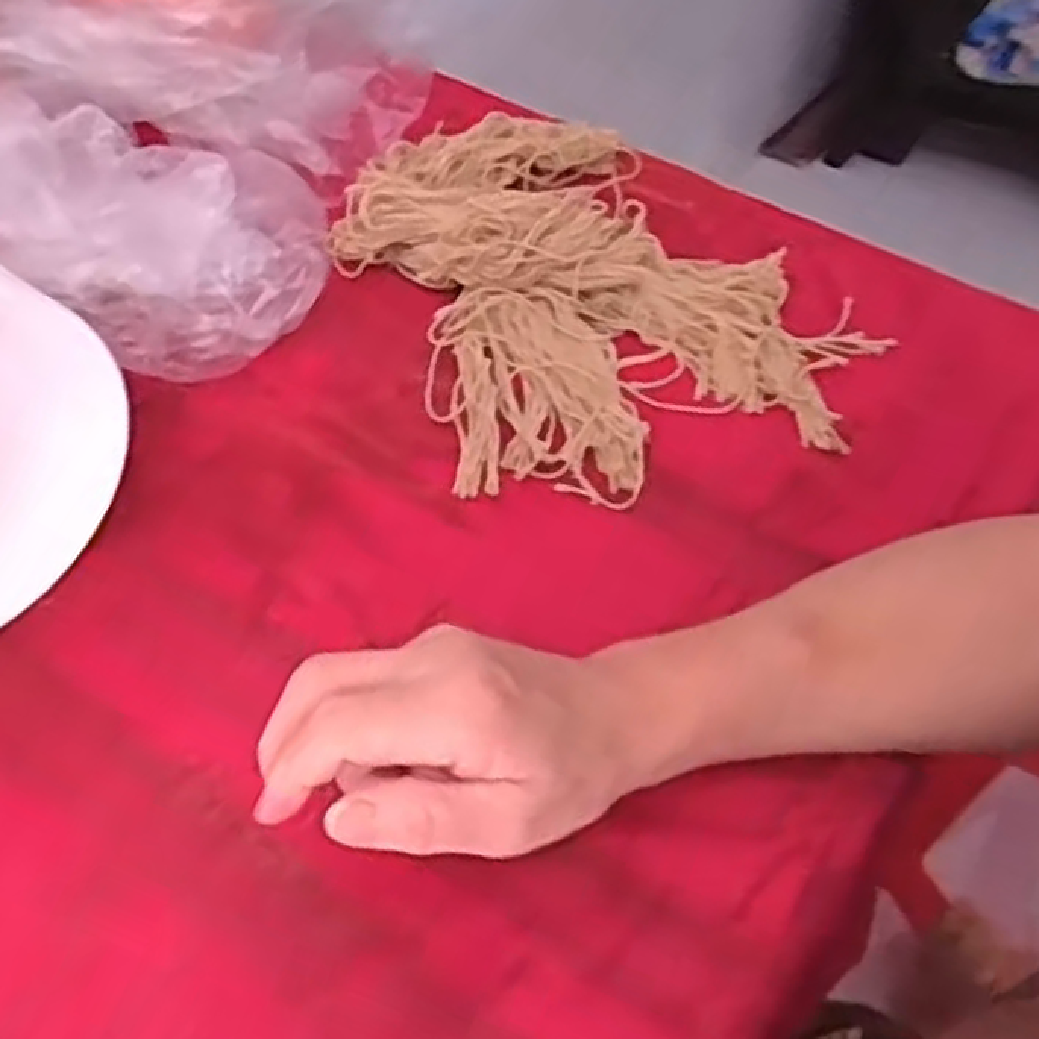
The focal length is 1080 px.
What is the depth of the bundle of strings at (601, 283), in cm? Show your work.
Endpoints: (331, 229), (892, 344)
Physical size: about 32.1 cm
Apparent size = sqrt((892 - 331)^2 + (344 - 229)^2) = 573 px
Depth = focal length * physical size / apparent size = 1080 * 32.1 / 573 = 60.5 cm
